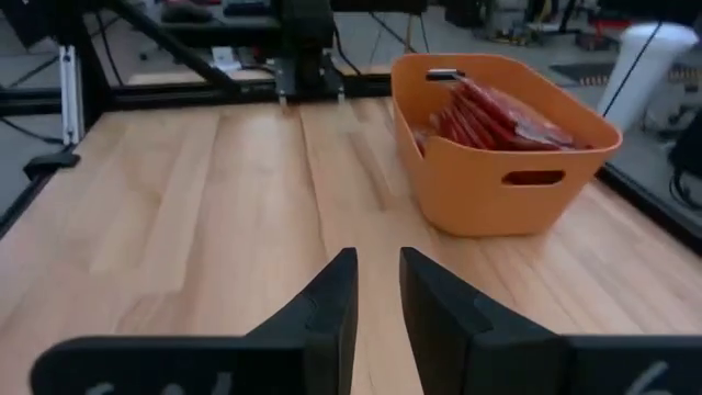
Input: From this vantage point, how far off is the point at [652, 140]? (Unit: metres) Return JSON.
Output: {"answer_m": 2.378}
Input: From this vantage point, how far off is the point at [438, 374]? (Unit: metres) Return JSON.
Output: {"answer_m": 0.077}
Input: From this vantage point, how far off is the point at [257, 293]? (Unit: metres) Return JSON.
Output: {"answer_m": 0.325}
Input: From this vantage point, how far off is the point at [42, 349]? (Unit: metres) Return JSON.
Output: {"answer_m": 0.276}
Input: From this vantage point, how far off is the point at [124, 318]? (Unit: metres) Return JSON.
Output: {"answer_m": 0.300}
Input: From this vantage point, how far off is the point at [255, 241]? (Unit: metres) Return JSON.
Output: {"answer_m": 0.376}
